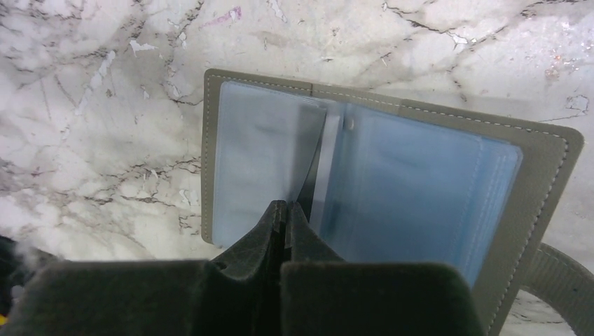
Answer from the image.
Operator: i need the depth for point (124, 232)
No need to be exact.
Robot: about 22 centimetres
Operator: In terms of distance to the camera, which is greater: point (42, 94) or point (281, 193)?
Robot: point (42, 94)
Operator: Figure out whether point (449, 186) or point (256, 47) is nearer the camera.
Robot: point (449, 186)
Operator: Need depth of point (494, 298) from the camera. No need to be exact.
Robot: about 13 centimetres
